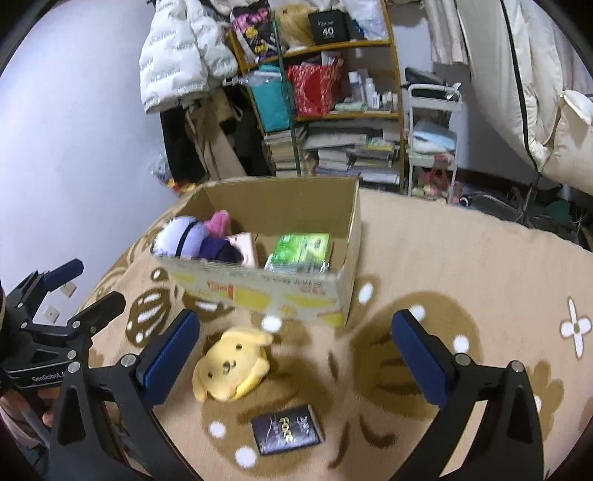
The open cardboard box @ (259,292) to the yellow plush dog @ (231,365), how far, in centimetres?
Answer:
8.5
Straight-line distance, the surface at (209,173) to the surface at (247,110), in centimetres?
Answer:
41.4
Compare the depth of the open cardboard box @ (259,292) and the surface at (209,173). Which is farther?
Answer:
surface at (209,173)
